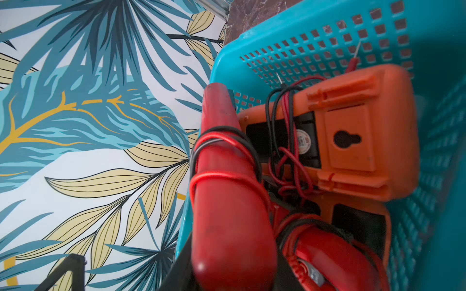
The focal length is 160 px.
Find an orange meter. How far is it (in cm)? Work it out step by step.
Position in the image: (352, 131)
Endpoints: (349, 73), (366, 197)
Span in the image = √((366 - 349)² + (197 - 73)²) = 125 px
Real span ≈ 7.6 cm
Distance = focal length · real span / span in the image = 160 · 7.6 / 125 = 9.7 cm
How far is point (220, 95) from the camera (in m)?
0.152
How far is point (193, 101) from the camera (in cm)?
52.6
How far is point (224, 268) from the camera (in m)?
0.051
